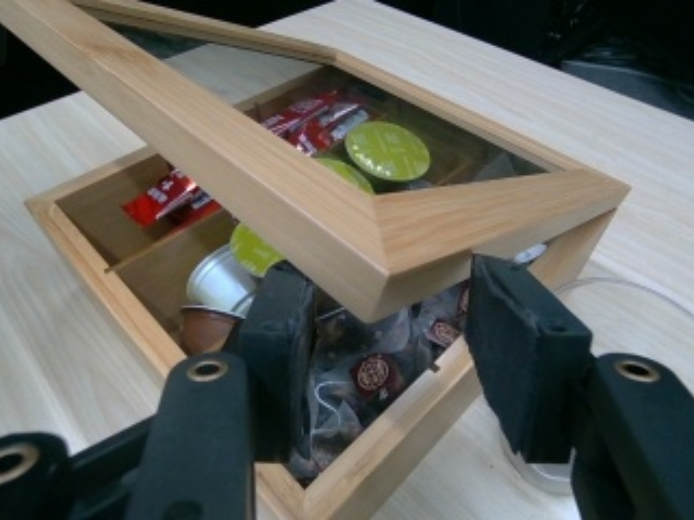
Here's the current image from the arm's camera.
Q1. is the spot at pixel <20, 213> closer than 18cm to the camera
[A] No
[B] Yes
A1. [A] No

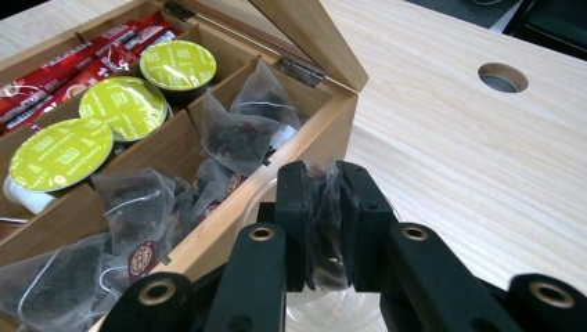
Q2. is the spot at pixel <546, 212> closer than 16cm to the camera
[A] Yes
[B] No
A2. [B] No

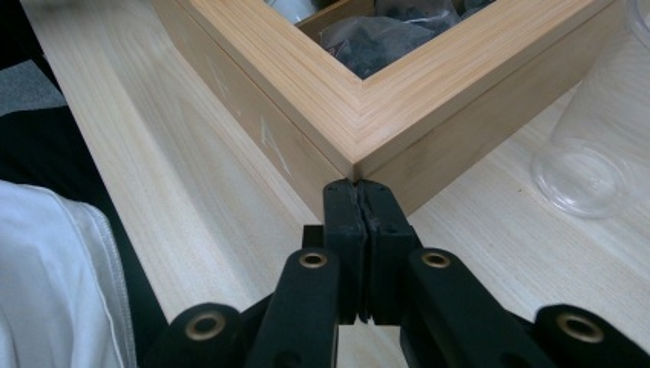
Q3. is the spot at pixel <246, 52> closer than 8cm to the camera
[A] Yes
[B] No
A3. [B] No

